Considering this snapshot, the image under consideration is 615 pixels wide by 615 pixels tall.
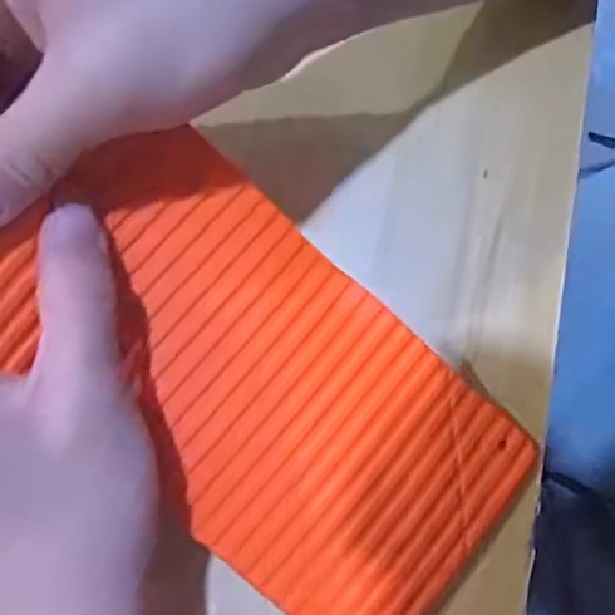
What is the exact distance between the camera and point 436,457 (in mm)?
249

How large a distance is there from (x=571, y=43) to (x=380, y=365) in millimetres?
164

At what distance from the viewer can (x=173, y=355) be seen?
232 millimetres

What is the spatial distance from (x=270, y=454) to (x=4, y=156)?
4.81 inches

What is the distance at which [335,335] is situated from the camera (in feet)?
0.80

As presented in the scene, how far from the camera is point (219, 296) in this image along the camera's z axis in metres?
0.24

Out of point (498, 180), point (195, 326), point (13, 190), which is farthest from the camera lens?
point (498, 180)

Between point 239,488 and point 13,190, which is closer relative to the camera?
point 13,190

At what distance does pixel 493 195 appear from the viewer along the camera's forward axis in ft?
0.92

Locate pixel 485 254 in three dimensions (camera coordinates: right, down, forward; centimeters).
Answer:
(7.1, -2.1, 27.9)

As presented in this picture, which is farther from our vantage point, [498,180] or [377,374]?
[498,180]

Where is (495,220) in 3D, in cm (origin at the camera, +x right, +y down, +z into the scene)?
(7.6, -3.5, 28.0)

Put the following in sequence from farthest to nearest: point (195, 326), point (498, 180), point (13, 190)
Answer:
point (498, 180) → point (195, 326) → point (13, 190)

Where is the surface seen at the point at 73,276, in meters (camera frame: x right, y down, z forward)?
(-0.067, -0.009, 0.204)

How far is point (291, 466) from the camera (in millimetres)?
238

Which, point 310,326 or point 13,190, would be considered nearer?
point 13,190

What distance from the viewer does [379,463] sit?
0.804 ft

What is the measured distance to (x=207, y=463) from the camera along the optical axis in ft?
0.77

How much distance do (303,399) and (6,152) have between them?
0.391 ft

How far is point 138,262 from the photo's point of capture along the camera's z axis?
230 mm

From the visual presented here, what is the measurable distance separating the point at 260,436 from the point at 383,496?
4.7 centimetres

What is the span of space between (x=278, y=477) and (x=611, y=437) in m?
0.19

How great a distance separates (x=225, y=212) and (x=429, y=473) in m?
0.11
